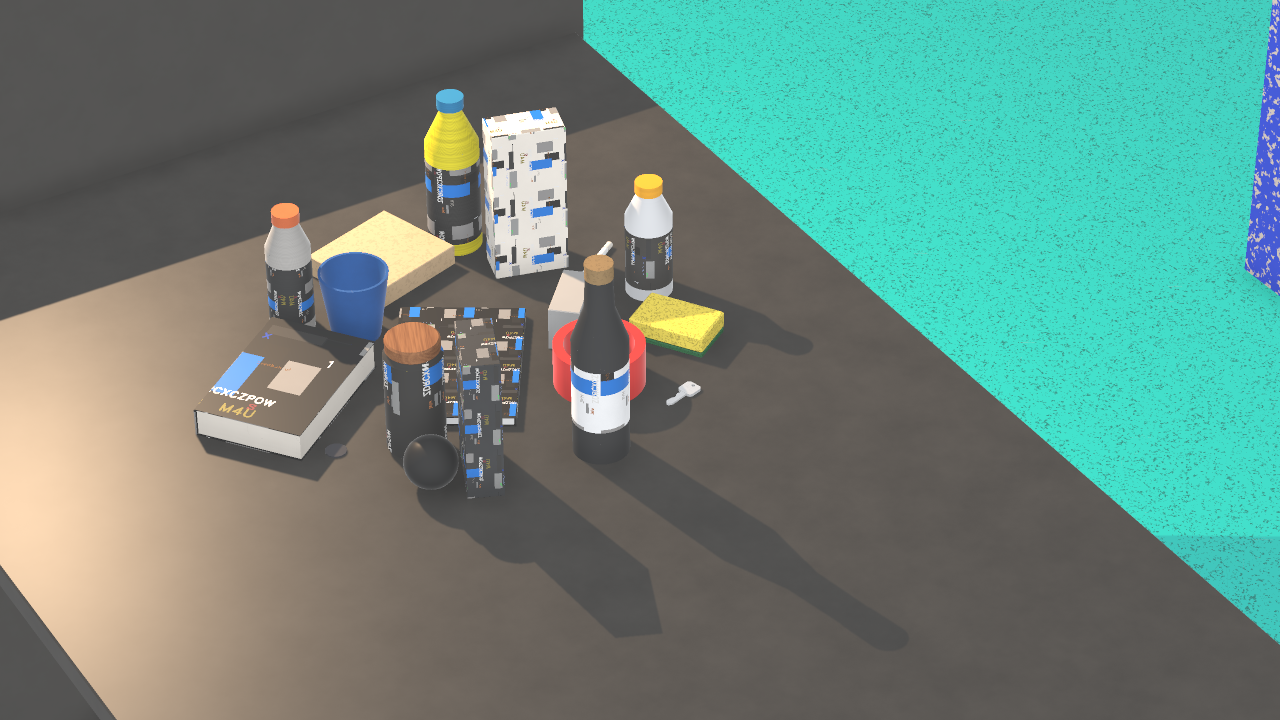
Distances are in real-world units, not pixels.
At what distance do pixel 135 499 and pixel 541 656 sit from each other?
1.599ft

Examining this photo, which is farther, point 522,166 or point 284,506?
point 522,166

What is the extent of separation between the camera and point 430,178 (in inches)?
166.95

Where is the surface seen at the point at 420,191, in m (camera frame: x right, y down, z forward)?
(-0.250, -0.192, 4.394)

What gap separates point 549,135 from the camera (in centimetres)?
416.1

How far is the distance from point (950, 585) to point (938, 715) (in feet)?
0.642

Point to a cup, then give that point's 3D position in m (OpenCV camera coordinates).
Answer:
[354,293], at (-0.303, -0.070, 4.095)

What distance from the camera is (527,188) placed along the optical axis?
4.193m

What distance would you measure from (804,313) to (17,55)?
0.915 m

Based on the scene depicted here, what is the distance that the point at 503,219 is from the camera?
4208 mm

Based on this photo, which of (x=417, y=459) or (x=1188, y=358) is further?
(x=1188, y=358)

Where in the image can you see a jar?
(413, 385)

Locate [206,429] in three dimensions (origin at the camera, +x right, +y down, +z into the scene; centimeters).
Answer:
(-45.0, 7.2, 401.5)

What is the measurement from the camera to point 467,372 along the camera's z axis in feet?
12.594

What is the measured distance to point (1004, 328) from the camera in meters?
5.521

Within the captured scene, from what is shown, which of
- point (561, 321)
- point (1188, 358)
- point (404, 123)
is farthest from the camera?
point (1188, 358)

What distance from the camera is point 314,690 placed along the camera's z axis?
369.1cm

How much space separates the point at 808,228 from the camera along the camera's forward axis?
5.731 metres
